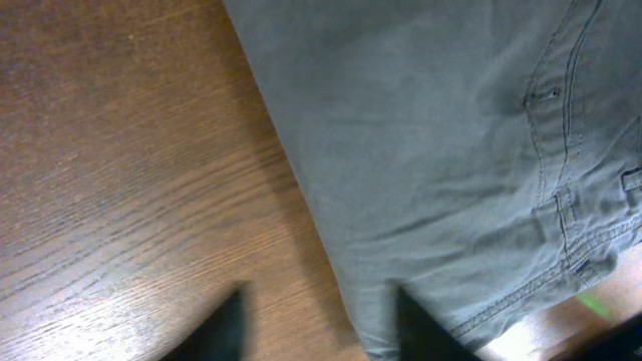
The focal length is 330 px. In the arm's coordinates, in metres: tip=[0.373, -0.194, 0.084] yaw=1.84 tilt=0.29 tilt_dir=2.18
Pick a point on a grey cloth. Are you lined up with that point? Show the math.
Grey cloth: pixel (455, 105)
Where the gripper would land: (274, 182)
Offset right in the picture ≈ 0.106 m
Offset up in the picture ≈ 0.040 m
Picture right, in the arm's axes = (cos(yaw), sin(yaw)) = (cos(1.84), sin(1.84)) = (-0.266, 0.964)
Picture up, in the arm's axes = (-sin(yaw), cos(yaw)) = (-0.964, -0.266)
Move = offset right * picture right + offset up * picture up = 0.106 * (-0.266, 0.964) + 0.040 * (-0.964, -0.266) = (-0.067, 0.092) m
New position = tip + move = (0.373, -0.194) + (-0.067, 0.092) = (0.306, -0.102) m
Distance to move = sqrt((-0.067)^2 + 0.092^2) = 0.114 m
Lined up (within 0.02 m)? 0.114 >= 0.02, so no
